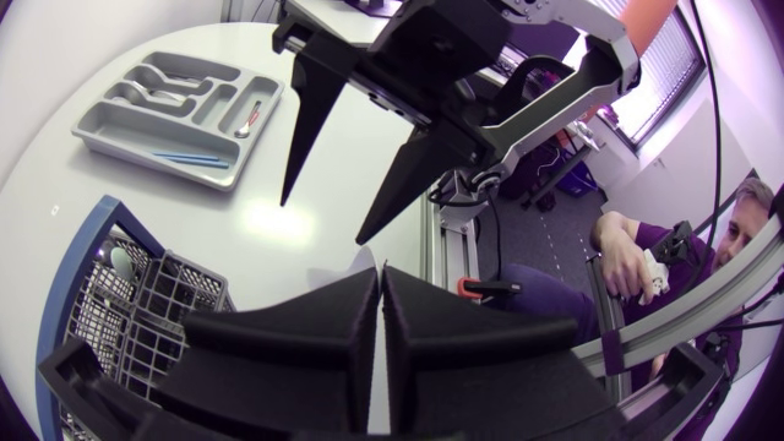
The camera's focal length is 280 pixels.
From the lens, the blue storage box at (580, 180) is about 2166 millimetres away.
